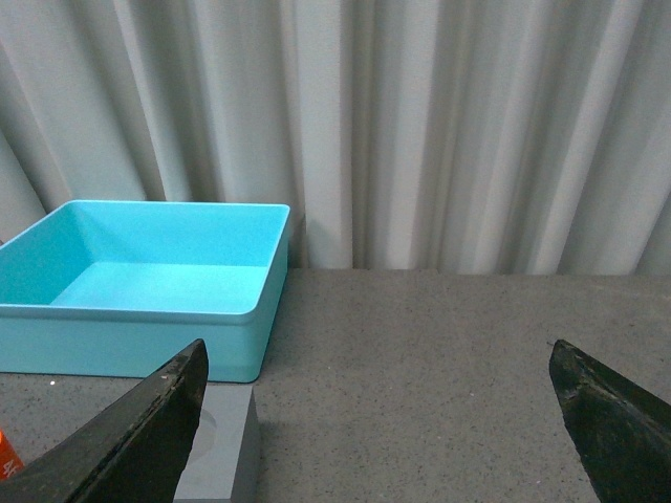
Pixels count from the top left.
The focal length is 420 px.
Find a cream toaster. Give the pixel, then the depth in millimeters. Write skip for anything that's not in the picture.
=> skip
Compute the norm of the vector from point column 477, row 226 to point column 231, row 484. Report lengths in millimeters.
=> 479
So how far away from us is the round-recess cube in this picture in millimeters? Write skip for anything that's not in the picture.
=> 285
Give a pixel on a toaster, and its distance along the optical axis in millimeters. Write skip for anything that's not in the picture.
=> skip
